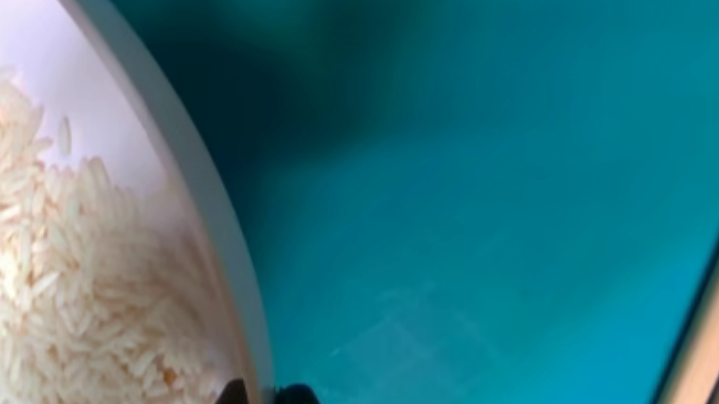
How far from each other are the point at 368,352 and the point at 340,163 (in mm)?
47

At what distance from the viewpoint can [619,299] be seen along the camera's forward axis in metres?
0.139

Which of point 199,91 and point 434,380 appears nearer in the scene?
point 199,91

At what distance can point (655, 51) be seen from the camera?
0.120m

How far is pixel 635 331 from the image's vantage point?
5.56 inches

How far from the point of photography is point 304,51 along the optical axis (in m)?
0.122

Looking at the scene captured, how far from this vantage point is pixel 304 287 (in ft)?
0.465

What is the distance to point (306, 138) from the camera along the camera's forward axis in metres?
0.129

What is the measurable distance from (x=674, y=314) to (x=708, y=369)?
0.52 inches

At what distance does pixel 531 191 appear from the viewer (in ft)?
0.430

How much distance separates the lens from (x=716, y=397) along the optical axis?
0.473 feet

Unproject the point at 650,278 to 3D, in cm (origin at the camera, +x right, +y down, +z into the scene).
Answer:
(5.9, 1.6, 13.7)

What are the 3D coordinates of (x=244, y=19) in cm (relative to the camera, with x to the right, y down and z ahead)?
(-2.3, -3.6, 12.0)

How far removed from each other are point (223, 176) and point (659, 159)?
3.46 inches

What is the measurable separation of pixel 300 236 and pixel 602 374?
74mm

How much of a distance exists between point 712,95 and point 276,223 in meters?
0.088

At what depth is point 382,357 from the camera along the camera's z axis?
0.483 ft

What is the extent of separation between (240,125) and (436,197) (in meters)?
0.044

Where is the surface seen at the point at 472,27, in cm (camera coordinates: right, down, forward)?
(2.1, -3.3, 12.0)

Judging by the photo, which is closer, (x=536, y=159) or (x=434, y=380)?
(x=536, y=159)
